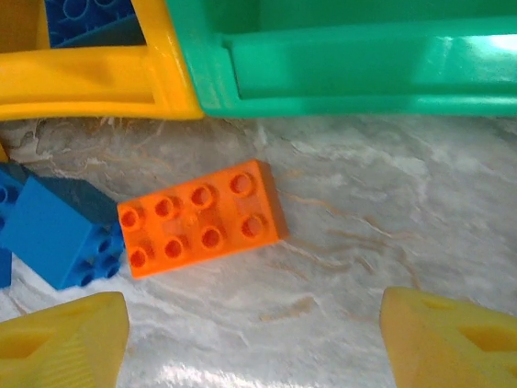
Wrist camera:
Query: If someone blew on the yellow-orange bin located at (8, 74) from the side facing the middle of the photo, which way would it drift in the image, right or left?
Result: left
Query: If this photo were flipped left-to-right, would the red-orange lego located at (223, 212) be to the right or left of the blue lego located at (61, 230)?
Result: left
Query: Splitting the picture with one vertical line so the blue lego located at (61, 230) and the red-orange lego located at (223, 212) land on different sides, which side gets the blue lego located at (61, 230): right or left?
Result: left
